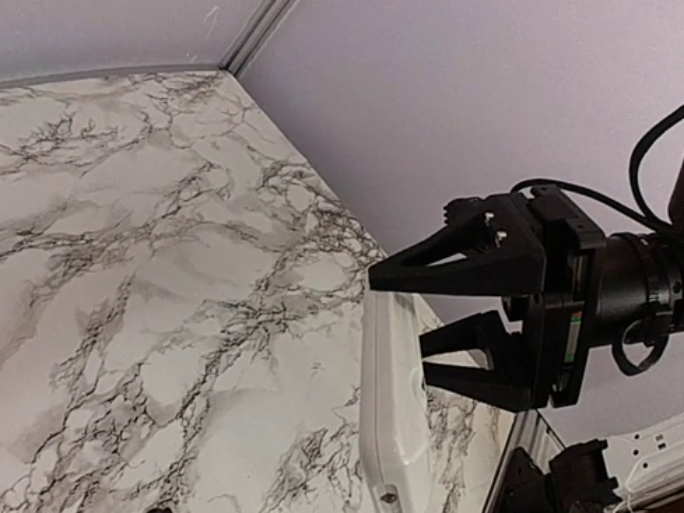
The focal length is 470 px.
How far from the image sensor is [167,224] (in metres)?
0.453

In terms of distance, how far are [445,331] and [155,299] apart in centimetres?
26.1

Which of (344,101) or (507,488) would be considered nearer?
(507,488)

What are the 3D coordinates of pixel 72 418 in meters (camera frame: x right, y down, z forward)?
(-0.195, 0.111, 0.286)

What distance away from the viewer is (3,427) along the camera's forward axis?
24.9cm

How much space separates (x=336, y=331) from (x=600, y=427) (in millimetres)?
481

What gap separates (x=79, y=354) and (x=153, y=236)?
14.9 centimetres

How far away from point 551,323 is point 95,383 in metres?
0.311

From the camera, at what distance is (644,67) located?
48.0 centimetres

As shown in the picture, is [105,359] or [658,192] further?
[658,192]

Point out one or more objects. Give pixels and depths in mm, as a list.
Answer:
- remote (392, 404): 150 mm

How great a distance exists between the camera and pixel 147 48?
0.577 metres

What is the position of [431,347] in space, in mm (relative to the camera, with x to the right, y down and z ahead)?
(49, 50, 253)

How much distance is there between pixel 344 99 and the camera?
0.690 m

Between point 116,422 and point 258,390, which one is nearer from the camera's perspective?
point 116,422

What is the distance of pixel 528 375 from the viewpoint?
0.706 feet

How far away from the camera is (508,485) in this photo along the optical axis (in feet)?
1.708

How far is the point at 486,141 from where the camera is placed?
0.610 m
